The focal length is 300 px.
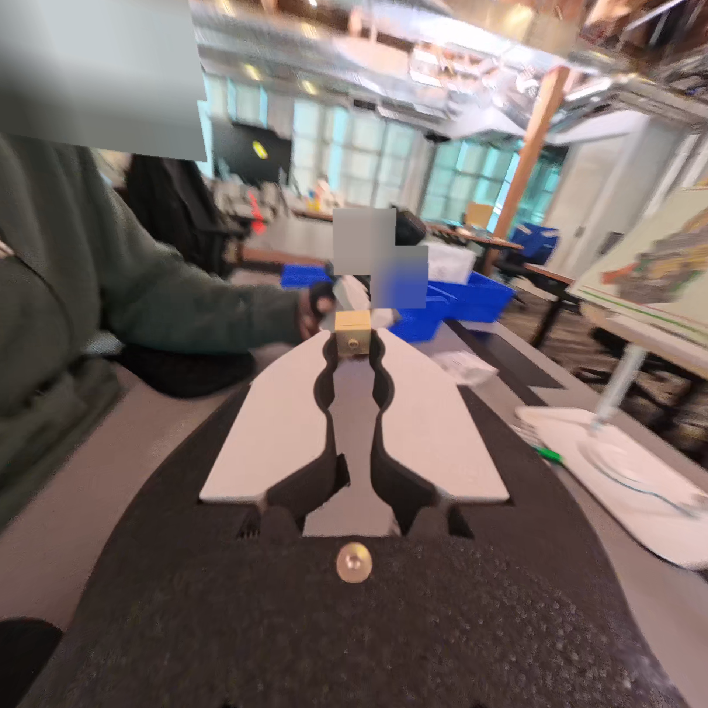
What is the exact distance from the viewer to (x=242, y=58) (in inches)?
177.34

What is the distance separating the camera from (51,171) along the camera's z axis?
0.831ft

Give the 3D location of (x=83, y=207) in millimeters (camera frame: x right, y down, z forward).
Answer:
(-268, -145, 295)

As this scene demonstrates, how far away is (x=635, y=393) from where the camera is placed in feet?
6.62

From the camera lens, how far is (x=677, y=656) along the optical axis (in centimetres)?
21.1

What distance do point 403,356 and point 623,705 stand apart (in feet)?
0.28

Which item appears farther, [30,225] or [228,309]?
[228,309]

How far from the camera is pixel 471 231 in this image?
337.3 cm

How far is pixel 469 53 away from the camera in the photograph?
3.86 meters

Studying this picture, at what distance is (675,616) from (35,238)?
595 mm

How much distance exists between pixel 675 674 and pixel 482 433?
0.975 ft

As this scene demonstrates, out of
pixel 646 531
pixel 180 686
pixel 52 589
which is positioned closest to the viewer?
pixel 180 686

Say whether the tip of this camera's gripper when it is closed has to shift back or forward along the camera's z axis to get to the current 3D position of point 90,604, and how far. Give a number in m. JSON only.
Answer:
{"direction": "back", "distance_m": 0.096}

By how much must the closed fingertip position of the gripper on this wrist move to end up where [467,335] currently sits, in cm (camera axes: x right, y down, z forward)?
(27.3, -3.6, 57.4)

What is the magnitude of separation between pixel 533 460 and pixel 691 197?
0.54 meters

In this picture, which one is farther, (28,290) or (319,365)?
(28,290)

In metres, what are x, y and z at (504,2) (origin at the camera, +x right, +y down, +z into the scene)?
(1.448, -3.380, 2.855)

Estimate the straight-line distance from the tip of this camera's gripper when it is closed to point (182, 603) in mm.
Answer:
113

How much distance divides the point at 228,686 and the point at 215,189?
4654 mm

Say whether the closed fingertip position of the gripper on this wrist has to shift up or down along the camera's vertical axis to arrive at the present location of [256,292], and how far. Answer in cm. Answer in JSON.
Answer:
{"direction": "up", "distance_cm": 7.3}

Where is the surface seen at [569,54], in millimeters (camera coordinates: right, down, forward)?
(2277, -3165, 3138)

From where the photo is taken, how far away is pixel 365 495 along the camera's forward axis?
0.910ft

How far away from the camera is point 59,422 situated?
0.830ft

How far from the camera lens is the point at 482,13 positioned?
2.86m

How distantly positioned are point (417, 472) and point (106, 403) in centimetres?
37.5

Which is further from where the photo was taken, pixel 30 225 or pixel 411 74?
pixel 411 74

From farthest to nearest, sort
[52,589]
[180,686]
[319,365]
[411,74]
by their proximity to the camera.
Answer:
[411,74] → [52,589] → [319,365] → [180,686]
